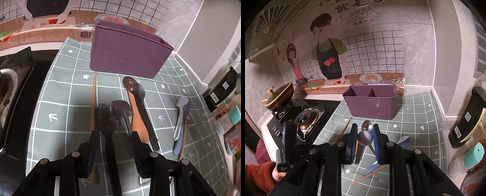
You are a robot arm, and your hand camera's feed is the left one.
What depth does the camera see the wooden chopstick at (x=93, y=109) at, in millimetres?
174

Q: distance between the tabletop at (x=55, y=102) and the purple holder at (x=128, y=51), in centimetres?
17.0

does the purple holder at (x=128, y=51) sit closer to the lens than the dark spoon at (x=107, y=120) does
no

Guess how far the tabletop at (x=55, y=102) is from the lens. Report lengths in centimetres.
15.5

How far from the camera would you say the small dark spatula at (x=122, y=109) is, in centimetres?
18.9

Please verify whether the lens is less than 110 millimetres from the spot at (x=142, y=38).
no

